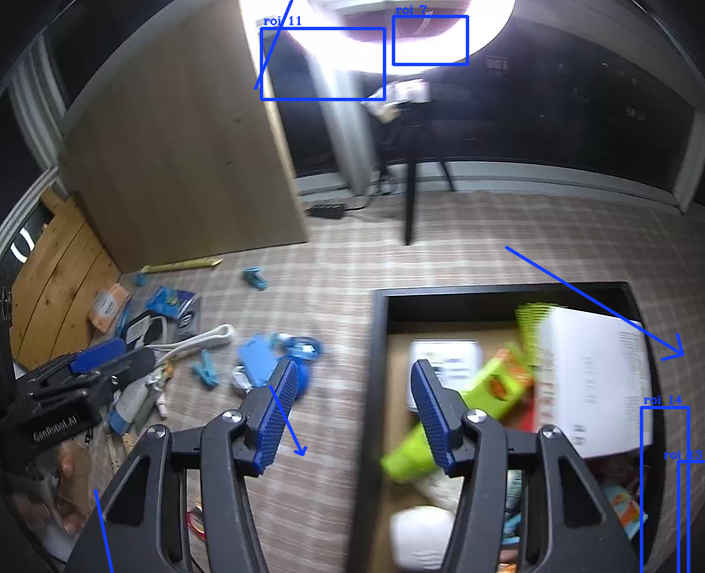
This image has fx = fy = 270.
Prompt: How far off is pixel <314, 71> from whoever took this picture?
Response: 28.3 centimetres.

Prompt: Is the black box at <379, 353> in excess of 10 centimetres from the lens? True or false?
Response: True.

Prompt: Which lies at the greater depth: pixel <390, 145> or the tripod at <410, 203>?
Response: Pixel <390, 145>.

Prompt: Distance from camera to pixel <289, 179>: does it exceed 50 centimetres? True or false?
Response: False.

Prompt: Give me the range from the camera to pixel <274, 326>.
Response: 32.9 centimetres.

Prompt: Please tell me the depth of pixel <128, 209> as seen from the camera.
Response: 38.8 centimetres.

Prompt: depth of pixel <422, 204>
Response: 40.4 centimetres.

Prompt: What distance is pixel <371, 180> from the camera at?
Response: 44.8 centimetres.

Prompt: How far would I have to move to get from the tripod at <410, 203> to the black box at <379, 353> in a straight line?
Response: 20.4 centimetres.

